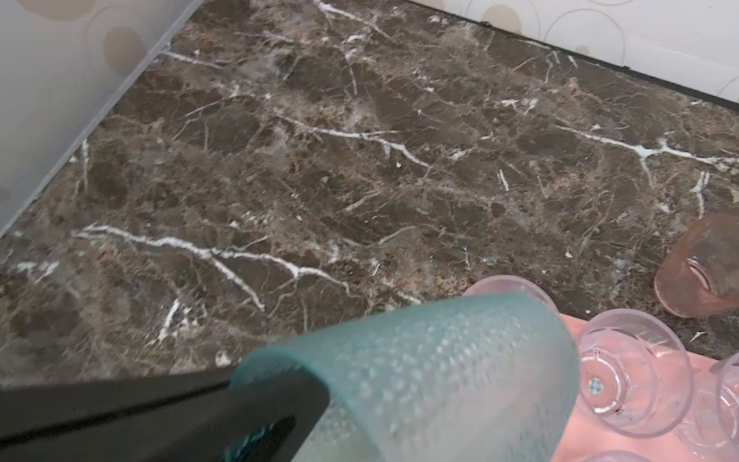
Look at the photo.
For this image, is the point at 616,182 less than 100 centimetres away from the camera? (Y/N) Y
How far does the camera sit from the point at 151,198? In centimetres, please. 51.4
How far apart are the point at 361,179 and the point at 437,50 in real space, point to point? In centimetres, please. 19.5
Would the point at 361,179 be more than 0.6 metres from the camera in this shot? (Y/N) N
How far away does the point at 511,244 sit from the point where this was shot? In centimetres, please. 40.7
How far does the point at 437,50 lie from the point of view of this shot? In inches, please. 20.9
